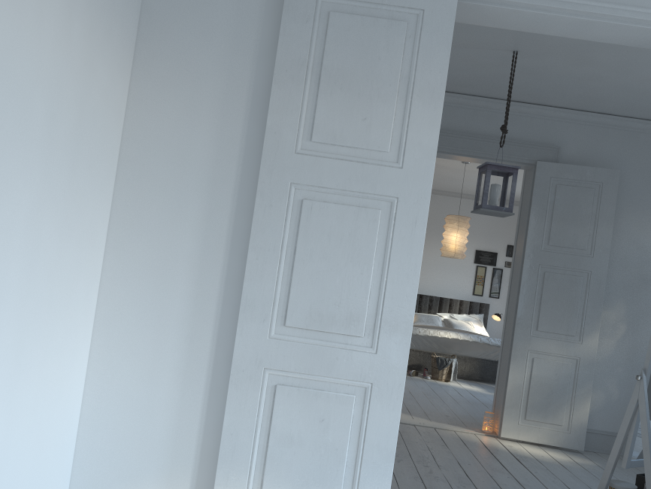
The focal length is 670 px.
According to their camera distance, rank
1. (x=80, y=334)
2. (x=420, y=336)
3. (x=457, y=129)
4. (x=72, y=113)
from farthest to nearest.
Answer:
(x=420, y=336)
(x=457, y=129)
(x=80, y=334)
(x=72, y=113)

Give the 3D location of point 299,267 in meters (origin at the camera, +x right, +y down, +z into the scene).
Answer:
(-0.10, 0.09, 2.56)

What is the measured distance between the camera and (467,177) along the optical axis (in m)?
9.65

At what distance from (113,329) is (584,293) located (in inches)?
163

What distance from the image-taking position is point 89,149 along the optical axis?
2340 millimetres

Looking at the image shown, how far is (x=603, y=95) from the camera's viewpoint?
5.14m

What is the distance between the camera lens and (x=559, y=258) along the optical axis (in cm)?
554

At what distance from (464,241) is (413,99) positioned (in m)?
5.97

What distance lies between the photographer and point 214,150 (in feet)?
8.70

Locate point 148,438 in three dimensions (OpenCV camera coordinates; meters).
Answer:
(-0.69, 0.76, 2.60)

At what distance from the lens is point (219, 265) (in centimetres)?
263

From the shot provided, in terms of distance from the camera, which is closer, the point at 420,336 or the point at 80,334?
the point at 80,334

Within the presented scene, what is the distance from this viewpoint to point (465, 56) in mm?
4719

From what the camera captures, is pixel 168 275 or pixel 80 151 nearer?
pixel 80 151

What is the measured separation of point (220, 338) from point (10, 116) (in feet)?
3.89

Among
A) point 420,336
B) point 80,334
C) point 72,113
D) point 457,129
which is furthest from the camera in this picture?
point 420,336

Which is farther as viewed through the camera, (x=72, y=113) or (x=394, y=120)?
(x=394, y=120)

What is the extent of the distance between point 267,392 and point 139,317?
23.2 inches

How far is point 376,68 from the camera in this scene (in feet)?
8.50

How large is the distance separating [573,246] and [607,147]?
926 millimetres

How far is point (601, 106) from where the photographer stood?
17.8ft

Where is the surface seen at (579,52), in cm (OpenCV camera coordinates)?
(165, -125, 436)

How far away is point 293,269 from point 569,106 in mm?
3881
